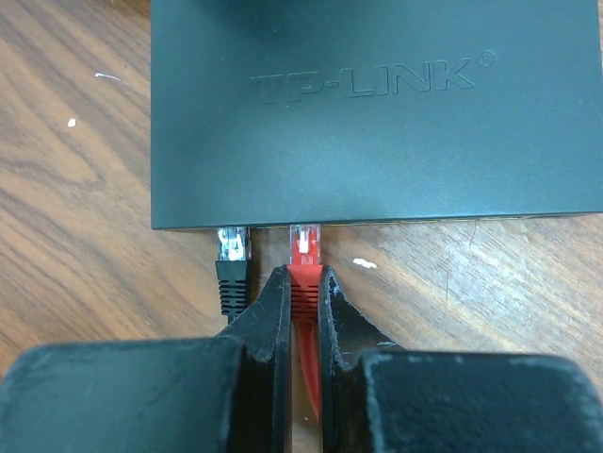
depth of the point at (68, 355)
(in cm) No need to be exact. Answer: 3 centimetres.
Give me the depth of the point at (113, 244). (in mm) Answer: 168 millimetres.
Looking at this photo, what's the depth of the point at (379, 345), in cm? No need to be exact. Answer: 8 centimetres.
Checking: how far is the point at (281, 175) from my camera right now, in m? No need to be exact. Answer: 0.13 metres.
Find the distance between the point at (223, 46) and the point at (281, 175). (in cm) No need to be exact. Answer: 5 centimetres.
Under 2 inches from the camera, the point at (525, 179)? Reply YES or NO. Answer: NO.
